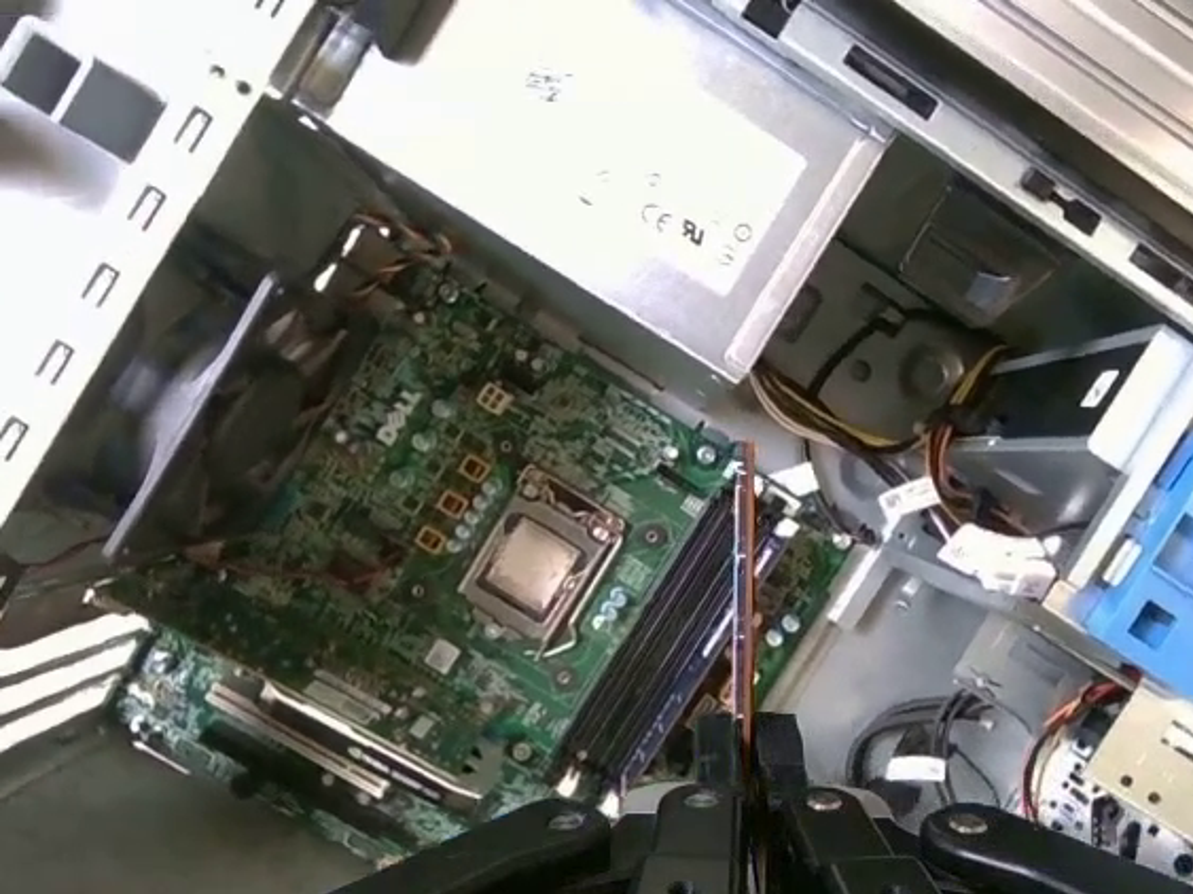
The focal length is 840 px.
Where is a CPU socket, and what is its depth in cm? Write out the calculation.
Pixel: (539, 566)
Endpoints: (506, 628), (580, 495)
Size in pixels = sqrt((580 - 506)^2 + (628 - 495)^2) = 152 px
Physical size: about 6.8 cm
Distance = focal length * physical size / size in pixels = 840 * 6.8 / 152 = 37.6 cm
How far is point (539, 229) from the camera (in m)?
0.223
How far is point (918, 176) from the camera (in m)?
0.243
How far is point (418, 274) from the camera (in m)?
0.359
